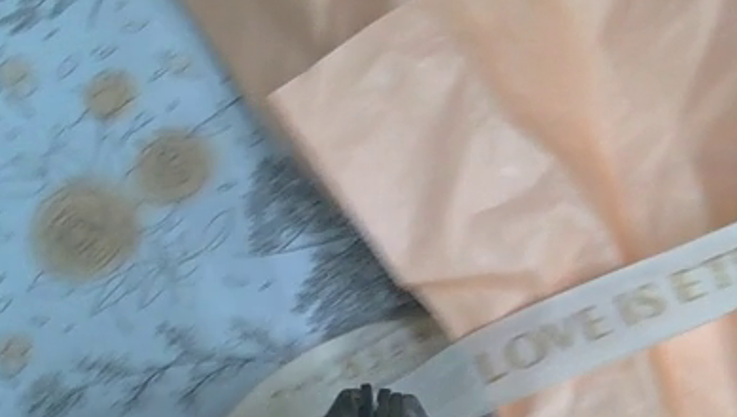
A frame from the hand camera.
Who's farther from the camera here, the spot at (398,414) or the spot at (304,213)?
The spot at (304,213) is deeper.
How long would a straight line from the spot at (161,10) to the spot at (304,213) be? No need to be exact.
roughly 10cm
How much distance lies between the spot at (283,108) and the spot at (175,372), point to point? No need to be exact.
Close to 11cm.
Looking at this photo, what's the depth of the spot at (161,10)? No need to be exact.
That's 34cm.
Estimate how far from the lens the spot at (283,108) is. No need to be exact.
It's roughly 24cm from the lens.
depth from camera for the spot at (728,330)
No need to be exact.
26cm from the camera.
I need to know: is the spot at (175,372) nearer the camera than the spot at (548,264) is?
no
